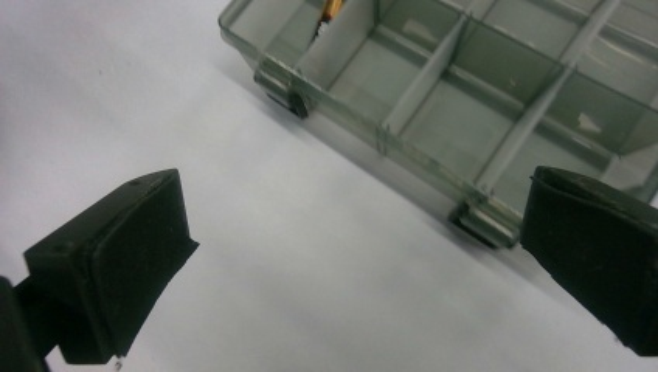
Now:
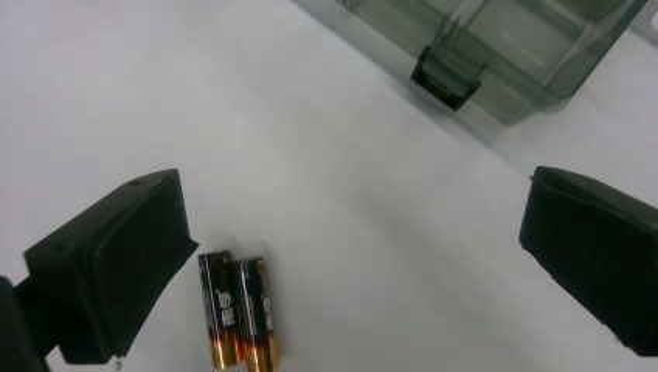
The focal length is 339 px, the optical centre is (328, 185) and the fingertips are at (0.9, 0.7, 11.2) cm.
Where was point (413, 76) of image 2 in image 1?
[451, 219]
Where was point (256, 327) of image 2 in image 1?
out of view
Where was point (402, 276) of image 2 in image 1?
out of view
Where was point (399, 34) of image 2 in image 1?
[433, 181]
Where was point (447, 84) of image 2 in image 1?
[485, 236]
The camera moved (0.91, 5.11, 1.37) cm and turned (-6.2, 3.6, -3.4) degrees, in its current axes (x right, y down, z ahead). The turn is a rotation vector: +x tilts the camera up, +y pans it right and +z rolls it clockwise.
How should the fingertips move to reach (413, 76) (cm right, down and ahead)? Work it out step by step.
Match in image 1: (451, 219)
Lens distortion: small
With the camera's turn undone = (451, 219) rotated by (6.2, -3.6, 3.4) degrees = (426, 188)
Shift in y = 188 - 76 = 112 px
Pixels from centre = 188 - 185 = 3 px
Depth = (focal length × move down - pixels from centre × move ahead) / shift = (339 × 5.11 - 3 × 1.37) / 112 = (1732.29 - 4.11) / 112 = 1728.18 / 112 = 15.4 cm
Right of the camera = (x - centre x) × depth / focal length = (413 - 328) × 15.4 / 339 = 3.9 cm
Down from the camera = (y - centre y) × depth / focal length = (76 - 185) × 15.4 / 339 = -5.0 cm
Offset = (right, down, depth) - fingertips = (3.9, -5.0, 15.4) - (0.9, 0.7, 11.2) = (3.0, -5.7, 4.2) cm
Would closing now pinch that exact spot? no
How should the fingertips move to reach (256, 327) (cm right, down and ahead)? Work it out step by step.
Match in image 1: out of view, so can't triangulate
Depth ≈ 14.4 cm
Right of the camera = (x - centre x) × depth / focal length = (256 - 328) × 14.4 / 339 = -3.1 cm
Down from the camera = (y - centre y) × depth / focal length = (327 - 185) × 14.4 / 339 = 6.0 cm
Offset = (right, down, depth) - fingertips = (-3.1, 6.0, 14.4) - (0.9, 0.7, 11.2) = (-4.0, 5.3, 3.2) cm
Would closing now pinch that exact spot? no
